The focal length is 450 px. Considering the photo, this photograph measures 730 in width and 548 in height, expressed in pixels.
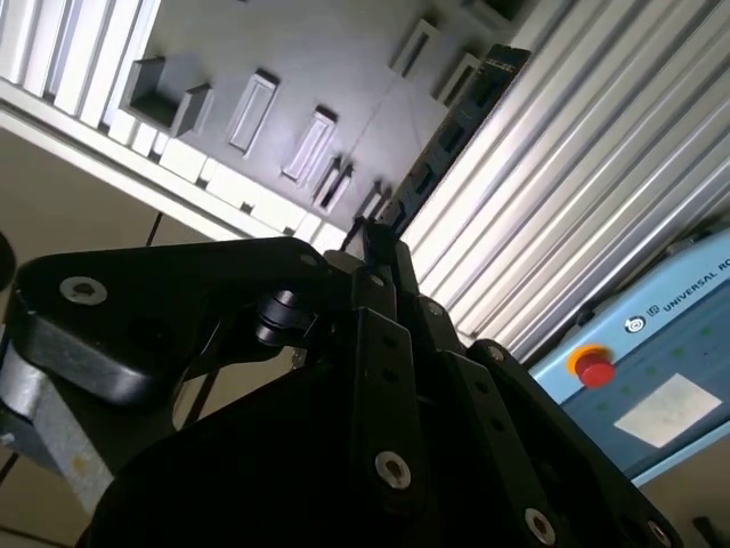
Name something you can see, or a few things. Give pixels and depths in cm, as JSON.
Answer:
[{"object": "grey tray", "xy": [284, 46], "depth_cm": 30.3}]

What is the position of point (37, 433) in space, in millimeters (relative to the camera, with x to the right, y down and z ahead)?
(-54, 27, 74)

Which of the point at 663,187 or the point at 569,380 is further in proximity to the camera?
the point at 569,380

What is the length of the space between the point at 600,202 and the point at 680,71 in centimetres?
10.3

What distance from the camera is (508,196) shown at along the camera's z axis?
0.363m

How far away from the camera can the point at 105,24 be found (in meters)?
0.303

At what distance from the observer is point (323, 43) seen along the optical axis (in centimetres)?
30.2

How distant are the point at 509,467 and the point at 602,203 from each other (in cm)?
35.2

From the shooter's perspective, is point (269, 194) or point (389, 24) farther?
point (269, 194)

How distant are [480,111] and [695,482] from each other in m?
2.297

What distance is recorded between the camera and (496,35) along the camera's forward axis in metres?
0.301

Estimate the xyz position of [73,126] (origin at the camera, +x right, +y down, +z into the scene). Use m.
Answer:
(-0.218, -0.111, 0.336)

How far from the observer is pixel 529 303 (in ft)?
1.349

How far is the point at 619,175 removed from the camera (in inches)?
13.89

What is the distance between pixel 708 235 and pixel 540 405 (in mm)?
341

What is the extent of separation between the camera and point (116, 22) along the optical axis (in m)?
0.303

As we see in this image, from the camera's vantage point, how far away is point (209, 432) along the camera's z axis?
2.57 inches

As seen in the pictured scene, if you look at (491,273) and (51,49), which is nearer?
(51,49)
